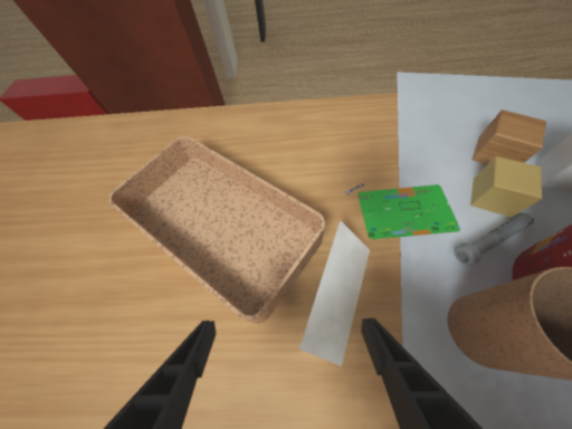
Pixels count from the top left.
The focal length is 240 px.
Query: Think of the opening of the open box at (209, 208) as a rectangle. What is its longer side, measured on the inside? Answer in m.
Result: 0.184
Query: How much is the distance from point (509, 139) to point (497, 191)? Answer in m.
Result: 0.059
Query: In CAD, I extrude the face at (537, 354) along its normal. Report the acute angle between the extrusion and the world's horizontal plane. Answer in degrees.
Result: 0
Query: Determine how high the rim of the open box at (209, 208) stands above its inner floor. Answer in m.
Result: 0.032
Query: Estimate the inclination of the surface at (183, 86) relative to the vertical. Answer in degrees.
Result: 0
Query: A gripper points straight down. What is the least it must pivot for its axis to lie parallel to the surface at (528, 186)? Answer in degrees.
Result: 90
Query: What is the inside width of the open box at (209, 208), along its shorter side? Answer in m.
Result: 0.097
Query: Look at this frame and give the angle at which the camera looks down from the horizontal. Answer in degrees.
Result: 61
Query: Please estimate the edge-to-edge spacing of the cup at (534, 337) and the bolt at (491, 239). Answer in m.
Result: 0.022
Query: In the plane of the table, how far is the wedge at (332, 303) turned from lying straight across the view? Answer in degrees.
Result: 69
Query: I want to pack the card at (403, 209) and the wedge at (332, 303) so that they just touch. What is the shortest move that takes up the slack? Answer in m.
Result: 0.010
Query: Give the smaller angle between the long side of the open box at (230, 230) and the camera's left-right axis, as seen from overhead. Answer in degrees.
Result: 37
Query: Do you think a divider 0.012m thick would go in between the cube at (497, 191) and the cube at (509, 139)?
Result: Yep
